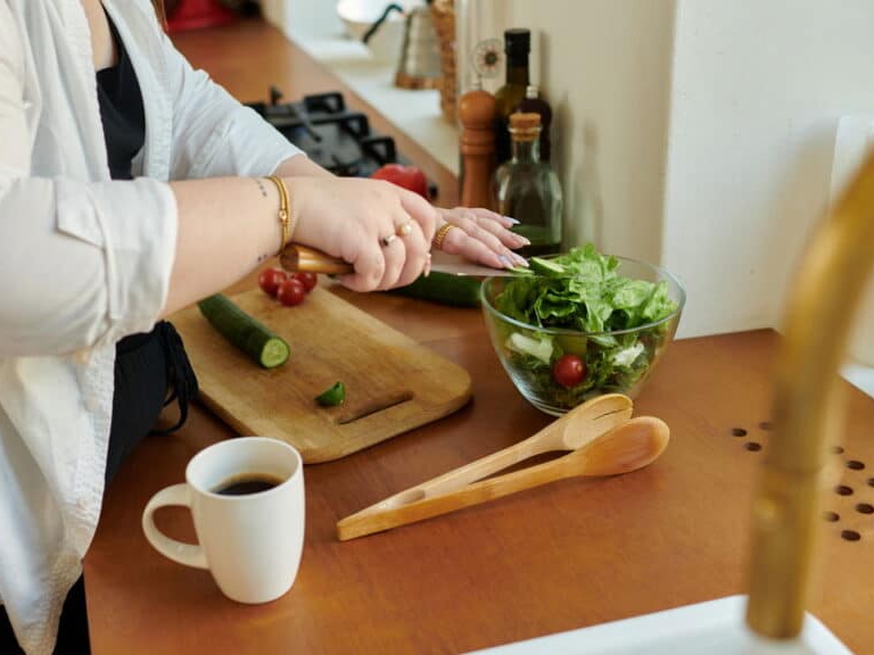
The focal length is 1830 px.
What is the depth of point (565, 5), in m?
2.701
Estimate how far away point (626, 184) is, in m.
2.567
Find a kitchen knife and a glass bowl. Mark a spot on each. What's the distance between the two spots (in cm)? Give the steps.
Kitchen knife: pixel (341, 267), depth ~ 207.6 cm
Glass bowl: pixel (594, 347), depth ~ 225.2 cm
Difference across the image ~ 32.8 cm
Depth difference = 225.2 - 207.6 = 17.6 cm
Straight-line distance = sqrt(difference across the image**2 + depth difference**2) = sqrt(32.8**2 + 17.6**2) = 37.2 cm
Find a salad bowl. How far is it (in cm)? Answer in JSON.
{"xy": [580, 326], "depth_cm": 226.7}
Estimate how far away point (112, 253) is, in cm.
184.4
